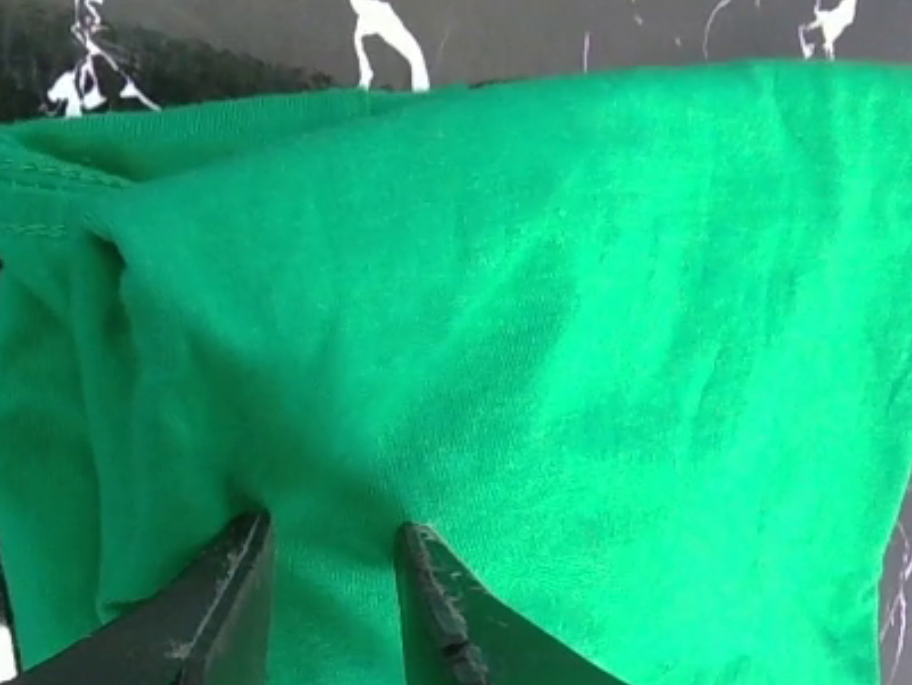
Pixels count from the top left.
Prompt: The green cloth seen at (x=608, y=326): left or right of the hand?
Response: right

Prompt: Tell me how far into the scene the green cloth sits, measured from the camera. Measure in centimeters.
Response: 16.2

